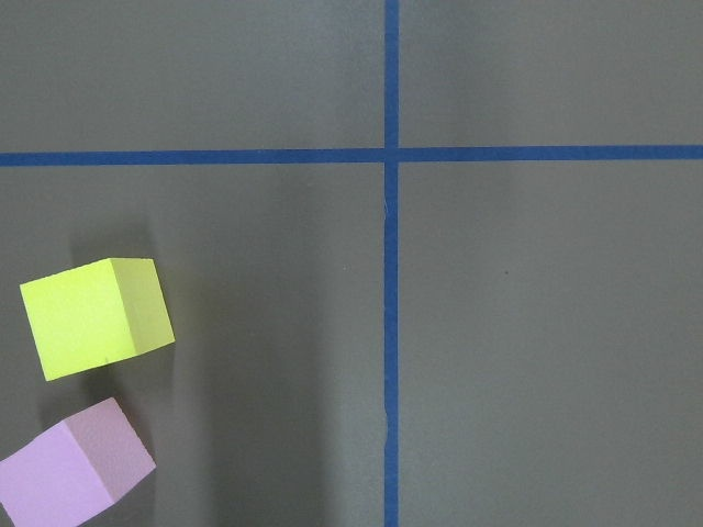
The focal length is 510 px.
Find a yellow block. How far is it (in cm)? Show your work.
Position in the image: (97, 316)
Opposite edges: (83, 264), (111, 362)
Size in pixels = √((111 − 83)² + (362 − 264)²) = 102 px
Physical size ≈ 6.3 cm
Depth = focal length × physical size / size in pixels = 510 × 6.3 / 102 = 31.5 cm
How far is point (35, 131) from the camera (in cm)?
37.6
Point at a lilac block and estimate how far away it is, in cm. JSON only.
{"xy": [71, 467], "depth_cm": 30.9}
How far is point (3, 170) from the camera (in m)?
0.377
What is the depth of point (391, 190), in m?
0.361
